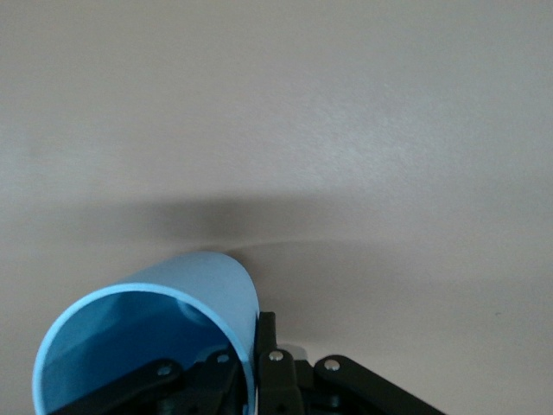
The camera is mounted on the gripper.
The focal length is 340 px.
What's the z-distance of pixel (364,40) from the camera? Give it in centimeters.
20.4 cm

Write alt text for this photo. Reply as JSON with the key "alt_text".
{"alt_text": "A black robot gripper at the rim of a light blue cup lying tilted against a plain grey-beige surface."}

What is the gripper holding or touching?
A light blue cup

Tell which is farther away: pixel (467,388) or the cup seen at (148,332).
Pixel (467,388)

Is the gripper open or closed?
Partly open, around an object's wall

For pixel (104,343) and pixel (135,125), which is farther from the camera?
Pixel (135,125)

